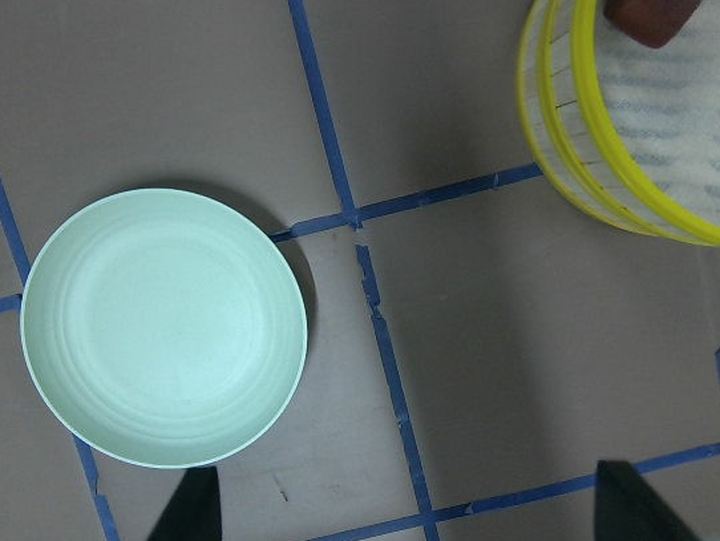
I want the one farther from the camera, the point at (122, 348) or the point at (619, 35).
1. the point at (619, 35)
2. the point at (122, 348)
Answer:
2
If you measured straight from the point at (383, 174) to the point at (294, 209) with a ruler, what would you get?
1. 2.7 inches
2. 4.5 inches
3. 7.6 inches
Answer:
1
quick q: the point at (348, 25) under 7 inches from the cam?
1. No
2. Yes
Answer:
1
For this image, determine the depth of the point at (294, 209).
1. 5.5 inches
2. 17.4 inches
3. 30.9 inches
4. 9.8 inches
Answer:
2
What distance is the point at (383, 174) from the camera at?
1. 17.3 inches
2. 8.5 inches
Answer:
1
